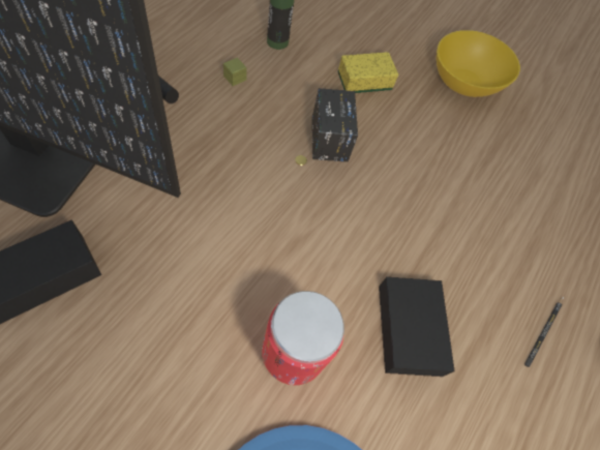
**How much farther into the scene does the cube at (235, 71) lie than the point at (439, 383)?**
Roughly 0.204 m.

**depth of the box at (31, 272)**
Roughly 0.538 m.

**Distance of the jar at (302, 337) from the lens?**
Roughly 0.460 m.

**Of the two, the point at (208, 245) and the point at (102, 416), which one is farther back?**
The point at (208, 245).

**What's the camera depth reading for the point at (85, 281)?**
Roughly 0.587 m.

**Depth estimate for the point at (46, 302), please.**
Roughly 0.568 m.

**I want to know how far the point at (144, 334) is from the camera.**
Roughly 0.566 m.

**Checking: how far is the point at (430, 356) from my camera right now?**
Roughly 0.569 m.

